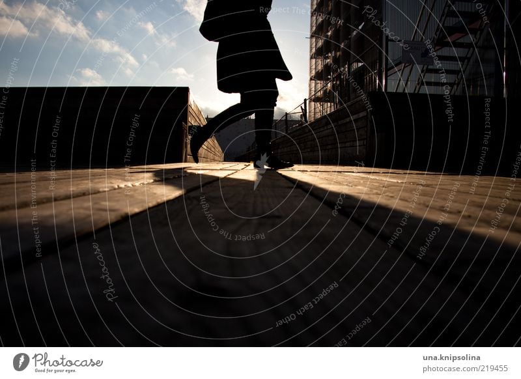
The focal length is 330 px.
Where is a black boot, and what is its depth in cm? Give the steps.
Pixel: (269, 159)
Endpoints: (256, 155), (292, 167)
Size in the image = sqrt((292 - 256)^2 + (167 - 155)^2) = 38 px
True size: about 25.0 cm
Distance = focal length * true size / size in the image = 330 * 25.0 / 38 = 217.1 cm
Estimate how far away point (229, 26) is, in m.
1.94
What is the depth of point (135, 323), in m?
0.50
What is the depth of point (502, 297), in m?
0.52
